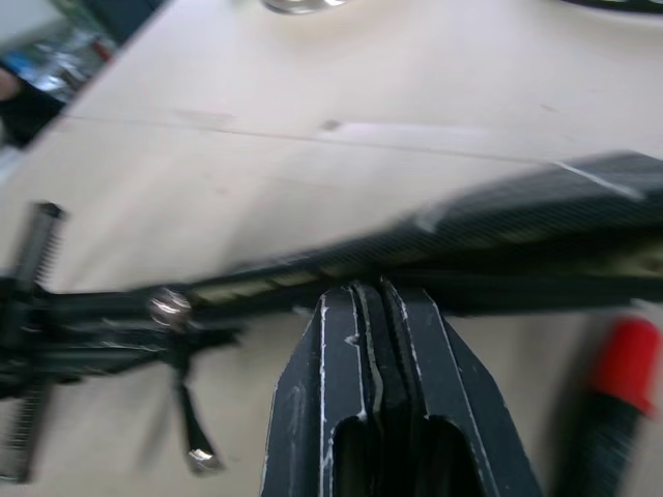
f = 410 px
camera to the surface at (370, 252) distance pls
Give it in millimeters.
92 mm

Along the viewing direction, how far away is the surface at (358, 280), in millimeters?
94 mm

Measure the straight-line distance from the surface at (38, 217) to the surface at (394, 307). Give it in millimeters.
164 mm

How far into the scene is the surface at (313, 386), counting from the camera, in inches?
2.4 in

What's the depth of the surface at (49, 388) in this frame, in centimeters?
17.2 cm

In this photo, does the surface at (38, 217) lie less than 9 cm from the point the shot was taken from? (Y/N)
N

